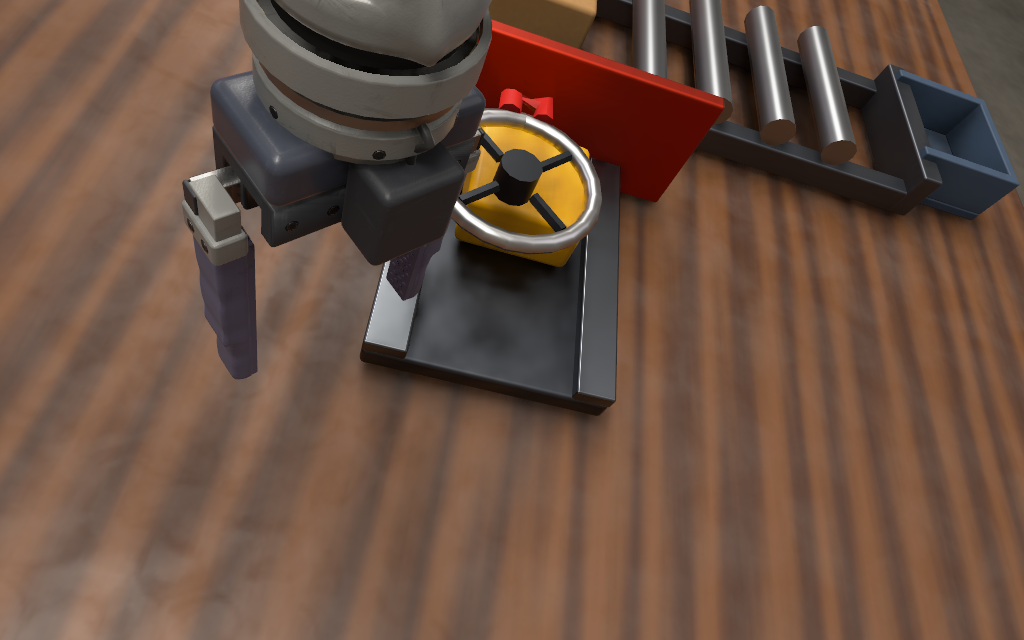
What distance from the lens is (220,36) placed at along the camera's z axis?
592mm

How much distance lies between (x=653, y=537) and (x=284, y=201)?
367mm

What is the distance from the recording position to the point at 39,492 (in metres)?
0.38

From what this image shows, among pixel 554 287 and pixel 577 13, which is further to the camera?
pixel 577 13

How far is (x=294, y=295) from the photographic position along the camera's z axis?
19.14 inches

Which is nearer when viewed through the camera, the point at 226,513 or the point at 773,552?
the point at 226,513

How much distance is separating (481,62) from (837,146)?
60.1 cm

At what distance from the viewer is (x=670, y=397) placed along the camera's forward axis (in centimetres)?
53.8

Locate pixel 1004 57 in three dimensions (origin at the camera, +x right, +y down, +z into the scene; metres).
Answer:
(2.252, -1.200, 3.107)

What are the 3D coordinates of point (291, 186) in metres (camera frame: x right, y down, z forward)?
(-0.065, -0.040, 0.201)

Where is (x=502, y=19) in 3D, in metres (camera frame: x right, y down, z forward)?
(-0.009, -0.280, 0.634)

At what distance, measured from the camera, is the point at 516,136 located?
1.705 feet

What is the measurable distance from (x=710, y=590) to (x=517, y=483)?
15.1 centimetres

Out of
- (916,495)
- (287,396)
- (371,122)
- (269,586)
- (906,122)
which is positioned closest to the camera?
(371,122)

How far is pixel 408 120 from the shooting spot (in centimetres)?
19.3

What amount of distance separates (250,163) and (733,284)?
50.6 cm

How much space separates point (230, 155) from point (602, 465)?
1.156 ft

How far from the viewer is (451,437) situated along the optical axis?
46.7 centimetres

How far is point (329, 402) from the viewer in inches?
17.86

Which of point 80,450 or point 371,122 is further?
point 80,450

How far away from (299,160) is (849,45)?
0.95 metres

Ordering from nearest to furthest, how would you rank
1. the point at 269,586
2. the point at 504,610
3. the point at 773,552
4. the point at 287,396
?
the point at 269,586
the point at 504,610
the point at 287,396
the point at 773,552

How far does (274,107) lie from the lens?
0.638 ft
